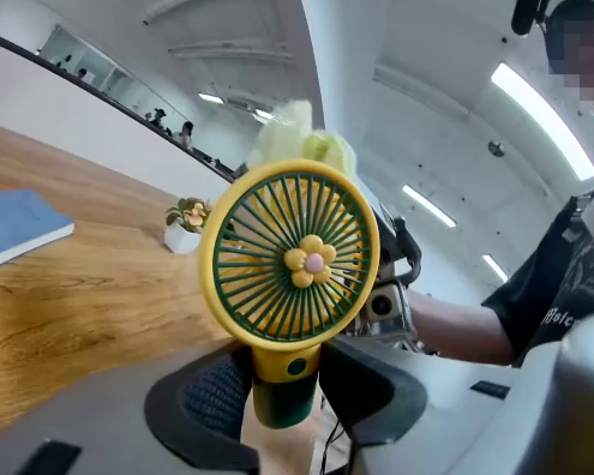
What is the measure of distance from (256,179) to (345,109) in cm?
284.1

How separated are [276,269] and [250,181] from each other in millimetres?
33

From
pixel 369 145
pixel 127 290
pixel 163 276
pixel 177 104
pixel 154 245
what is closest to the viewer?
pixel 127 290

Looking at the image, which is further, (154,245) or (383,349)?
(154,245)

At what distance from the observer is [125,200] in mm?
405

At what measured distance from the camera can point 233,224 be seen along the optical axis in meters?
0.062

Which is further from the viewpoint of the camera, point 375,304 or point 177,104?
point 177,104

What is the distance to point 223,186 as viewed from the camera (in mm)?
1181

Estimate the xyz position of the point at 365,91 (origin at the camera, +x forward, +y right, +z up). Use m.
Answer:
(2.338, 1.075, 2.244)

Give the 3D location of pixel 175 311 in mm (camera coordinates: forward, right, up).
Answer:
(236, -189, -115)

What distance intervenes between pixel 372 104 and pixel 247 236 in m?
3.752

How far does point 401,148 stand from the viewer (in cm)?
320.5

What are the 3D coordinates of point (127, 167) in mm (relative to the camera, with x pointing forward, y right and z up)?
(572, -714, 317)

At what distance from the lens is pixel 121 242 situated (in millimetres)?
263

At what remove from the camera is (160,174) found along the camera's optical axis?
2.405 ft

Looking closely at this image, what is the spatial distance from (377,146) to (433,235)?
2446 millimetres

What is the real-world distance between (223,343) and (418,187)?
16.016ft

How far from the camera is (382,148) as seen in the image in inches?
140.95

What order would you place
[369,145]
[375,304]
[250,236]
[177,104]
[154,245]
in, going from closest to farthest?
[250,236], [375,304], [154,245], [369,145], [177,104]

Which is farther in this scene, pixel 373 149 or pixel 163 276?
pixel 373 149

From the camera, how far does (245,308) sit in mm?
63

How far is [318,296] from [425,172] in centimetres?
437.4

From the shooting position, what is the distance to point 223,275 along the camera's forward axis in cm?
6.1
